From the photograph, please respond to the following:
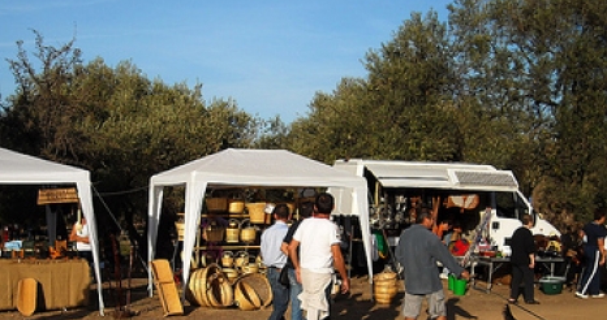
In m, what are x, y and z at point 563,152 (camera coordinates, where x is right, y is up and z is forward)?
(7.85, 0.21, 24.40)

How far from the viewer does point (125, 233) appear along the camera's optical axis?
26018 millimetres

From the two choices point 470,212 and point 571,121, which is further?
point 571,121

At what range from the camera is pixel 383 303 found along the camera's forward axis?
13633mm

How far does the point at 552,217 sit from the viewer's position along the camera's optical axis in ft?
79.3

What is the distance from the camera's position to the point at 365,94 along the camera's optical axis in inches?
989

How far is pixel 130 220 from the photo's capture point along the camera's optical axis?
24.4 m

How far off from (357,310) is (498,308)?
7.99 ft

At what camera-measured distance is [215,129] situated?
2756 cm

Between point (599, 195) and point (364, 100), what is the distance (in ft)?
24.8

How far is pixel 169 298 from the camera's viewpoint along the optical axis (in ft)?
40.6

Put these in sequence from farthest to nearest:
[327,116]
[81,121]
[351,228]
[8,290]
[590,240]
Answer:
[327,116] → [81,121] → [351,228] → [590,240] → [8,290]

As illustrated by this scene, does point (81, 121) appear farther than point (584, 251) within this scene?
Yes

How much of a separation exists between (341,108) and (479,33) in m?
5.34

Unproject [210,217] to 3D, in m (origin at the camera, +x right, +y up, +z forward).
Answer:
(-1.86, -1.16, 15.89)

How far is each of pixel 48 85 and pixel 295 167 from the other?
29.5ft

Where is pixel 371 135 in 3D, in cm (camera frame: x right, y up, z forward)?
(203, 71, 2378)

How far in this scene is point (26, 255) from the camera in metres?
13.2

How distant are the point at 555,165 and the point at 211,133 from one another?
11.1 m

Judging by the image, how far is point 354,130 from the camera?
2426 centimetres

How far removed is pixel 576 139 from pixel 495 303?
38.2 feet

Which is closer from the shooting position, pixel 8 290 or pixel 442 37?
pixel 8 290

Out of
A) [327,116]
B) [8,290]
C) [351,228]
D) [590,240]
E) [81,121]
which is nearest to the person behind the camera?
[8,290]
